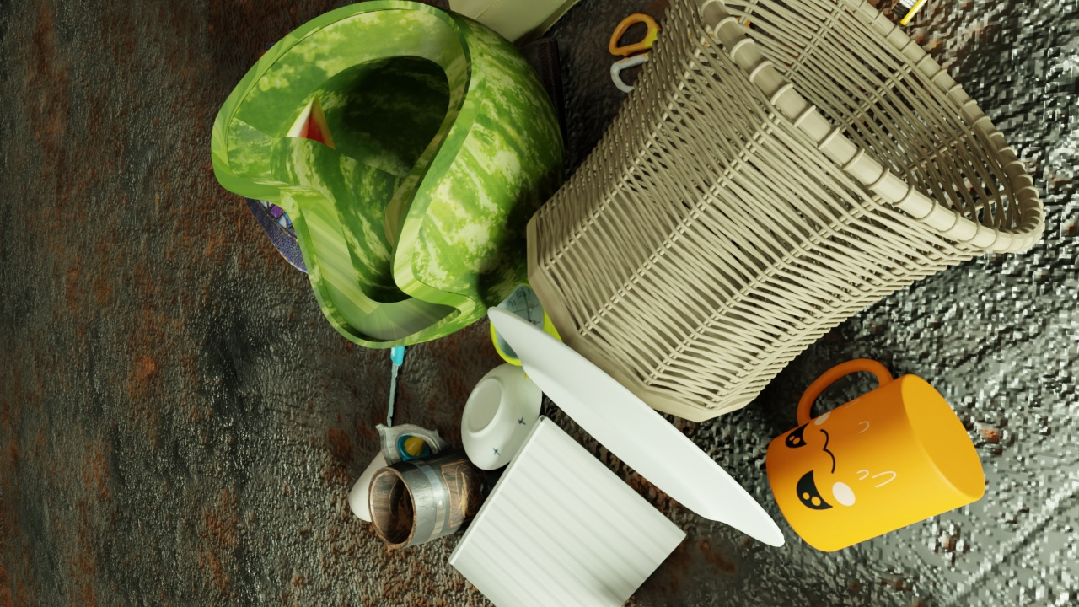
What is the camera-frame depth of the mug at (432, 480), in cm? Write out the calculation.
Edges: (412, 424), (412, 546)
True size parallel to the image plane ≈ 11.6 cm
Size in the image = 546 - 424 = 122 px
Focal length ≈ 770 px
Depth = focal length · true size / size in the image = 770 · 11.6 / 122 = 73.2 cm
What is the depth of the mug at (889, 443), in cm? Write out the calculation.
Edges: (770, 489), (960, 421)
True size parallel to the image plane ≈ 12.6 cm
Size in the image = √((960 - 770)² + (489 - 421)²) = 202 px
Depth = focal length · true size / size in the image = 770 · 12.6 / 202 = 48.0 cm
